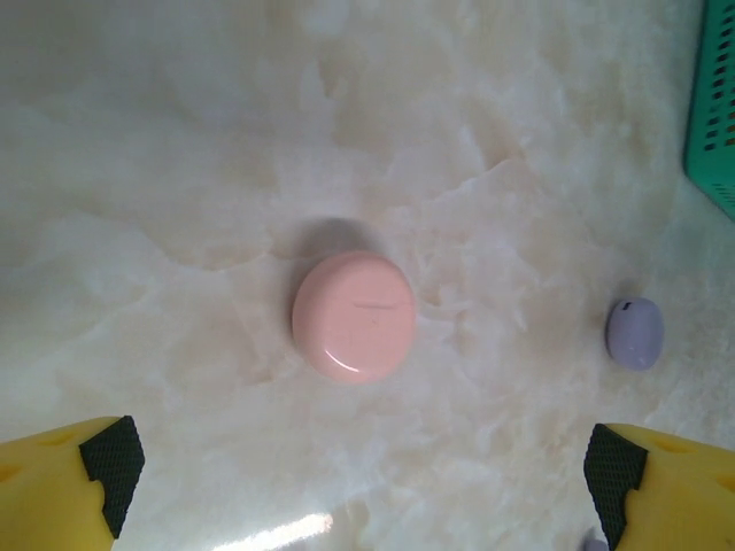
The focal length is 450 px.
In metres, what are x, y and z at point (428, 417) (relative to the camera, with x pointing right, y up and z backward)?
(0.032, -0.064, -0.209)

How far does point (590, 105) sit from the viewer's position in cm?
28.0

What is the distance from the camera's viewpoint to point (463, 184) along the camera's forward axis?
0.216m

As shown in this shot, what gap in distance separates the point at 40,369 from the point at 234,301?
5.7 cm

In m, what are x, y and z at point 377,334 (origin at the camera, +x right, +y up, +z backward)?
(0.006, -0.020, -0.163)

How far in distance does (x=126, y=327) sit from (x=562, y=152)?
0.245 meters

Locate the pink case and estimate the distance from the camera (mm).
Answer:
[353,316], 157 mm

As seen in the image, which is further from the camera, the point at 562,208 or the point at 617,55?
the point at 617,55

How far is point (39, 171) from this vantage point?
0.394 ft

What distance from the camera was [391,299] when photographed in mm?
166

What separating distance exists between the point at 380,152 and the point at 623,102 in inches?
8.55

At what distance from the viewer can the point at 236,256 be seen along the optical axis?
15.3cm

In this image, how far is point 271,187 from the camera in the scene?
0.159 metres

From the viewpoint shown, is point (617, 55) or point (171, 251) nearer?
point (171, 251)

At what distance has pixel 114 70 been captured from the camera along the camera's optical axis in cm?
12.9

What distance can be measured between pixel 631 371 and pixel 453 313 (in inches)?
7.73

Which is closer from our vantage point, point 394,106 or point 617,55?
point 394,106

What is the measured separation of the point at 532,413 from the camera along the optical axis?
0.841 feet
